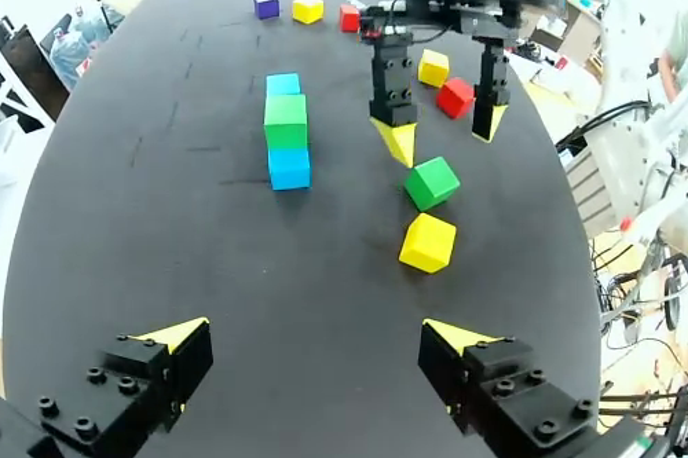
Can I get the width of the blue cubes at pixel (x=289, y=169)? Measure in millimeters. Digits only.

31

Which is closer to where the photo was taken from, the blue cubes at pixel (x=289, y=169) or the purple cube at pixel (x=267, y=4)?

blue cubes

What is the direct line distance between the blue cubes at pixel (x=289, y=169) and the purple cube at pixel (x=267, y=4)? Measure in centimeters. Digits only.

29.1

